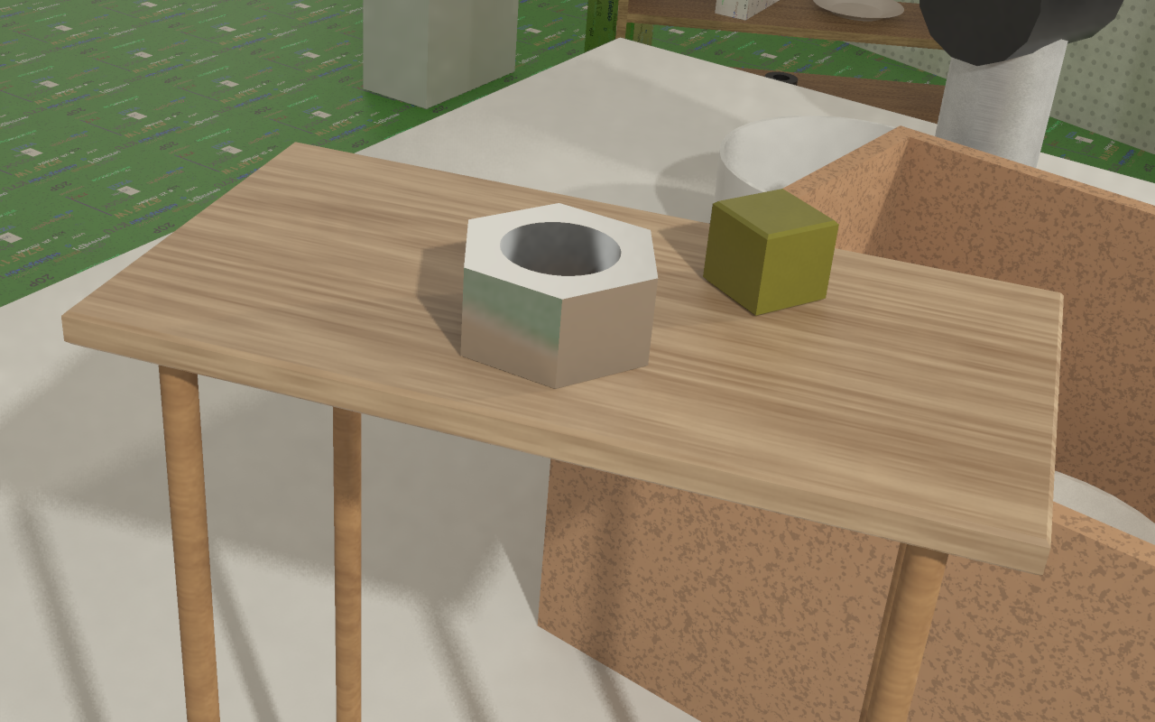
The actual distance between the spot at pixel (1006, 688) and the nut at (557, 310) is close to 12.7 inches.
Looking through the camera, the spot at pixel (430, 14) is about 131.5 inches away.
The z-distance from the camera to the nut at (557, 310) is 11.1 inches.
